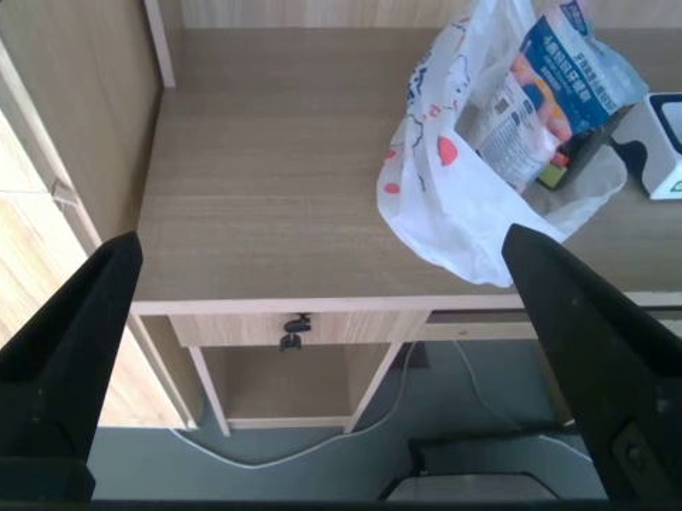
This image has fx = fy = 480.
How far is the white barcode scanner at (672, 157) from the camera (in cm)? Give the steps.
True size ≈ 11.7 cm
Endpoints: (672, 94), (672, 198)
Apparent size = 198 − 94 = 104 px
Distance from the camera = focal length × true size ÷ apparent size = 480 × 11.7 ÷ 104 = 54.0 cm
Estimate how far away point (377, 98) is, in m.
0.61
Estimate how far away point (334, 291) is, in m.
0.45
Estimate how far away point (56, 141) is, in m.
0.36
